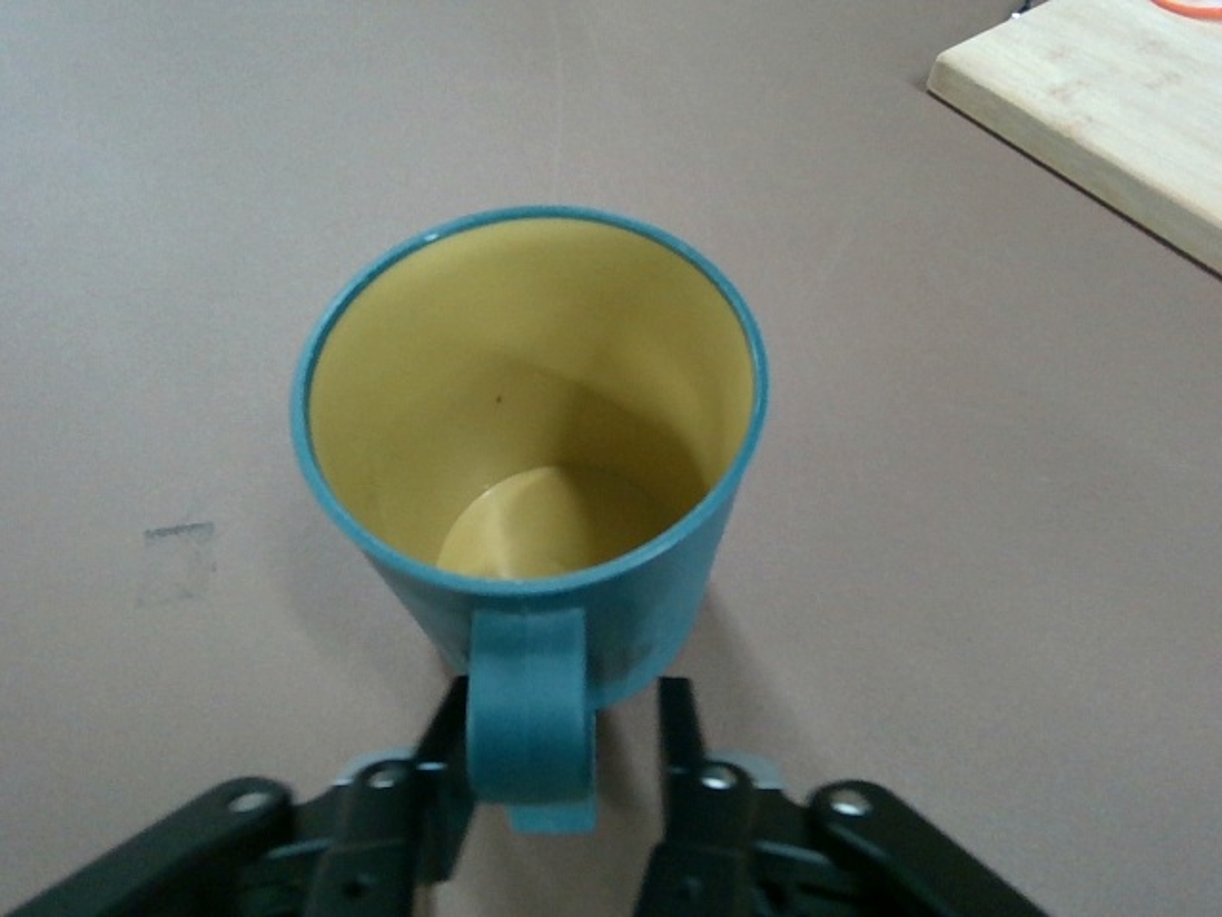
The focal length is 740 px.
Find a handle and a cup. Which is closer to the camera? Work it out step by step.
Handle: pixel (566, 698), depth ~ 10.5 cm
Cup: pixel (526, 440), depth ~ 20.8 cm
Compare the depths: 10.5 < 20.8
Closer: handle
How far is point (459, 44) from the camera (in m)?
0.352
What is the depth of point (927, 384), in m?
0.247
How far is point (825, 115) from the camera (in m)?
0.325
